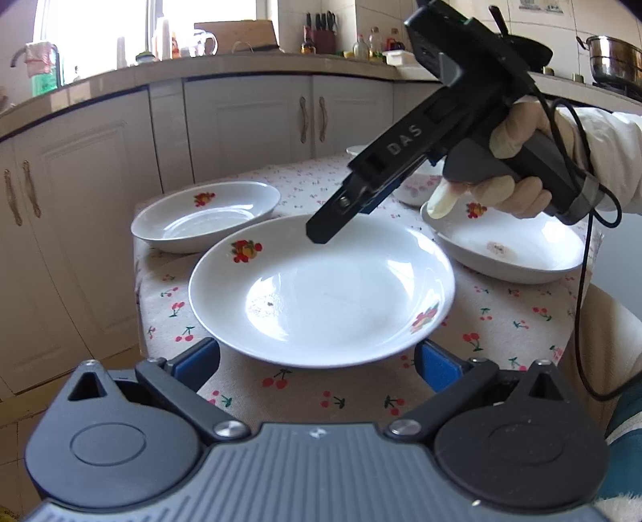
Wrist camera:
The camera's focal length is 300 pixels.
Q1. Out of point (344, 221) and point (137, 69), which one is the farther away?
A1. Point (137, 69).

Q2. Let me know the depth of point (488, 259). Use centimetres.
A2. Around 20.1 centimetres.

Q3. Camera distance of point (529, 200)? Use centimetres.
A3. Around 15.9 centimetres.

Q4. Estimate the camera's range to point (115, 111). Use centimetres.
A4. Around 50.1 centimetres.

